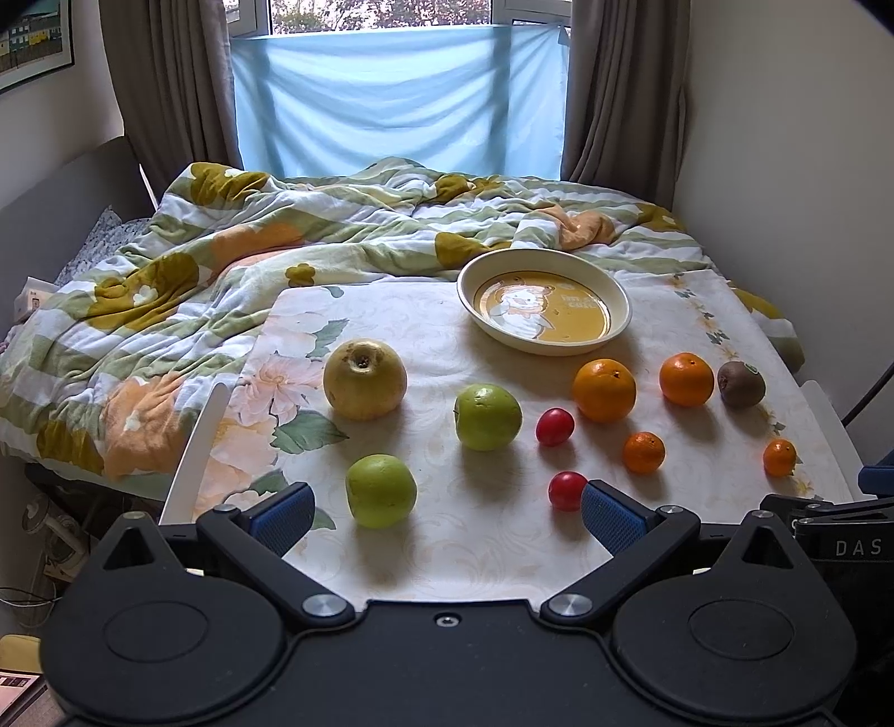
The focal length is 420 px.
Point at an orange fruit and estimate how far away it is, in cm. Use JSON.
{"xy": [603, 390], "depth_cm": 32.8}
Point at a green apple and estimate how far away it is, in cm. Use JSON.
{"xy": [380, 485], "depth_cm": 26.3}
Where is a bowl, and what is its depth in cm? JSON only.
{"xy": [541, 301], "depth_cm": 46.9}
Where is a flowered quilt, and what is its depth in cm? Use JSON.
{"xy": [110, 374], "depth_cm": 64.0}
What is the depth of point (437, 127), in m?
1.36
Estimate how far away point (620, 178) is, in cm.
135.4
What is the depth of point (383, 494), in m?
0.26
